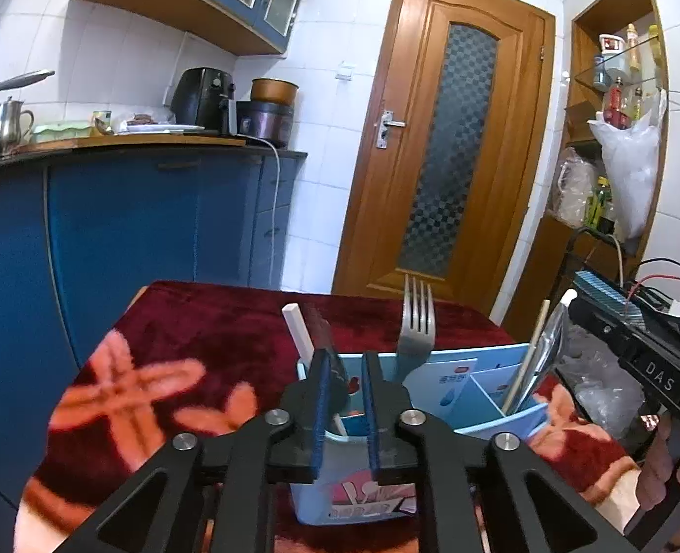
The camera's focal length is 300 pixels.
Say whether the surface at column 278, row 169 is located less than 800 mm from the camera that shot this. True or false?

false

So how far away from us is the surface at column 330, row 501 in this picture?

around 133 mm

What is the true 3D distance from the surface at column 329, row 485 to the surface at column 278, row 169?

around 1243 mm

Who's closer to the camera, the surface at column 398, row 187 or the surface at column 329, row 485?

the surface at column 329, row 485

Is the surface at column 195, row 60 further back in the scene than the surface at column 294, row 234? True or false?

false

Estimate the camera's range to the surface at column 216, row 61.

around 1153 mm

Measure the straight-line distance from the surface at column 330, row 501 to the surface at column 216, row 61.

around 1696 mm

